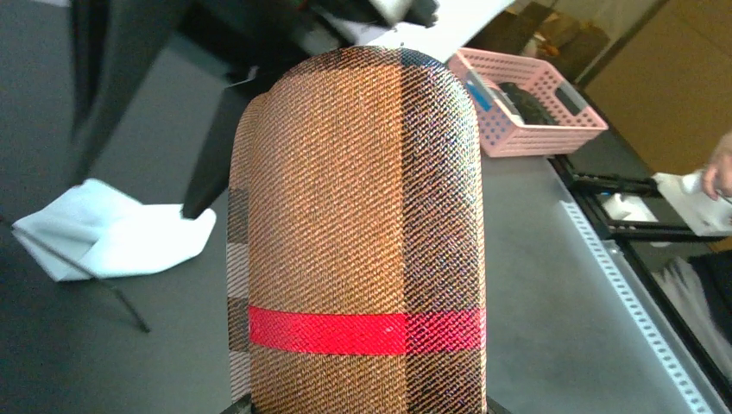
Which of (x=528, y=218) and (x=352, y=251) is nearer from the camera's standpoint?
(x=352, y=251)

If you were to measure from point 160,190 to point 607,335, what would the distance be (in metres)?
0.578

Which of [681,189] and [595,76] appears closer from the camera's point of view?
[681,189]

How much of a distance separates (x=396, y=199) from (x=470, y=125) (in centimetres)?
2.3

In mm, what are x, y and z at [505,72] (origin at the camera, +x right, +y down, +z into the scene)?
(291, -293, 798)

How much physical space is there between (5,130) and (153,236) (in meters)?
0.181

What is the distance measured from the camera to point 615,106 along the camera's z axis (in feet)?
9.258

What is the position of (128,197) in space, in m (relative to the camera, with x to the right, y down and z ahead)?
(-0.233, -0.012, 0.361)

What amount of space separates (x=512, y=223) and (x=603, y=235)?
0.197m

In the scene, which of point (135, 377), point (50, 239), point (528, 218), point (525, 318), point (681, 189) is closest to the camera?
point (135, 377)

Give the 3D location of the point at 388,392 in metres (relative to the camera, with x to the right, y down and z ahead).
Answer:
(0.004, 0.037, 0.077)

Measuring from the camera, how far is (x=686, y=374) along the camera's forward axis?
0.513m

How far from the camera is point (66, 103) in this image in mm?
398

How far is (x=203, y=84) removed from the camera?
497 mm

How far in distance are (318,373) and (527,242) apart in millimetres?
538

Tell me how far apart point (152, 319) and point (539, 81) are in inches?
33.58

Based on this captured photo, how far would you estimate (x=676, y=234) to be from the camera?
71.3cm

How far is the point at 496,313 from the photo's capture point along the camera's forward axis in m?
0.449

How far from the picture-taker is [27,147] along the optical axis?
0.354 meters

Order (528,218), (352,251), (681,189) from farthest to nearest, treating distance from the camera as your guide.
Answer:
1. (681,189)
2. (528,218)
3. (352,251)

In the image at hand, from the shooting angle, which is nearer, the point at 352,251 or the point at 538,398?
the point at 352,251

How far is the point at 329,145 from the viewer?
0.244 ft

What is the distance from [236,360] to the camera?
0.090 m
